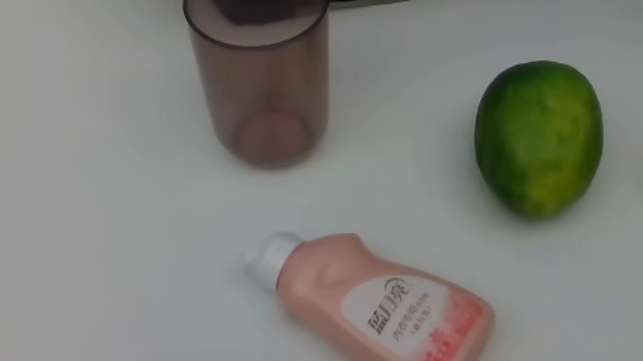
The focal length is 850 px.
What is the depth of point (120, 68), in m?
0.510
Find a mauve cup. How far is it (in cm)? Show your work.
Position in the image: (257, 58)
Edge pixels: (201, 76), (328, 44)
Size in pixels = sqrt((328 - 201)**2 + (76 - 44)**2) = 131 px
True size ~ 6.3 cm
Depth = focal length * true size / size in pixels = 850 * 6.3 / 131 = 40.9 cm
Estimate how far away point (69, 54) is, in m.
0.516
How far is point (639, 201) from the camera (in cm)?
45.3
